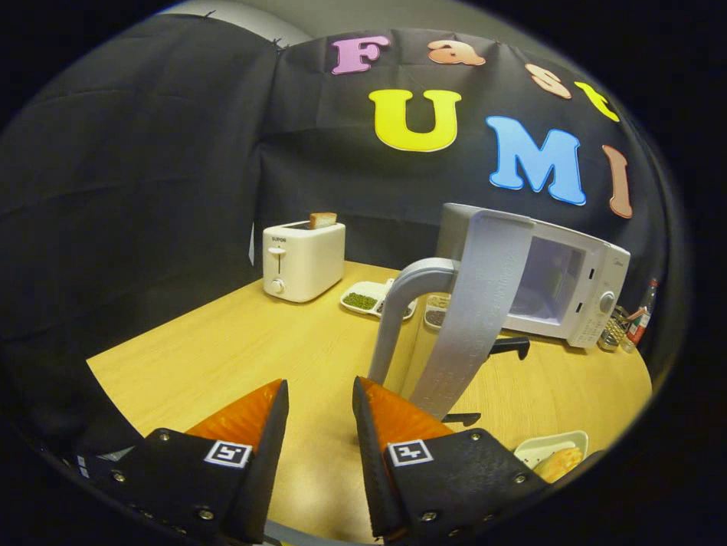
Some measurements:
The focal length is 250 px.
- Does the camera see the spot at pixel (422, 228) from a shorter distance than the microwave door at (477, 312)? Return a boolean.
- false
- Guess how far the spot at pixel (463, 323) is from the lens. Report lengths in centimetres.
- 12.1 cm
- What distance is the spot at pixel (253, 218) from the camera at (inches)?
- 34.4 in
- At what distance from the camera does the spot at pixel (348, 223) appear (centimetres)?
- 82.8 cm
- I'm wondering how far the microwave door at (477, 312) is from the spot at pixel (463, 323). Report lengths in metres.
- 0.010 m
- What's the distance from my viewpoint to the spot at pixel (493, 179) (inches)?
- 26.1 in
